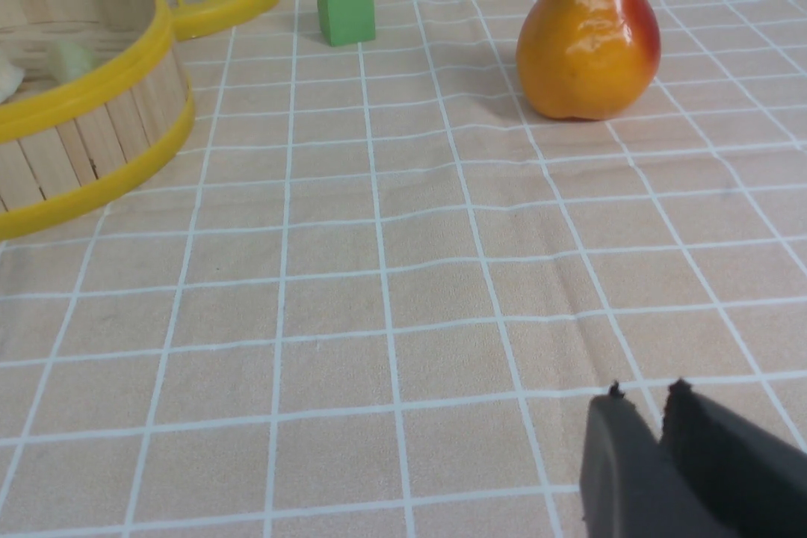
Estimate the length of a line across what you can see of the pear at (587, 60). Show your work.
Physical span ≈ 7.7 cm
Edges: (515, 60), (660, 60)
Span in the image = 660 − 515 = 145 px
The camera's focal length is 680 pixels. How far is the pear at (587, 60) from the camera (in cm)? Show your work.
Distance = focal length × physical span ÷ span in the image = 680 × 7.7 ÷ 145 = 36.1 cm
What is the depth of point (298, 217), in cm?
35.5
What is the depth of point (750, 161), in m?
0.367
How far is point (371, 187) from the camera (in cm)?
37.0
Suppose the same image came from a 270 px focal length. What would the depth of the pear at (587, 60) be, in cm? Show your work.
Distance = focal length × physical span ÷ span in the image = 270 × 7.7 ÷ 145 = 14.3 cm
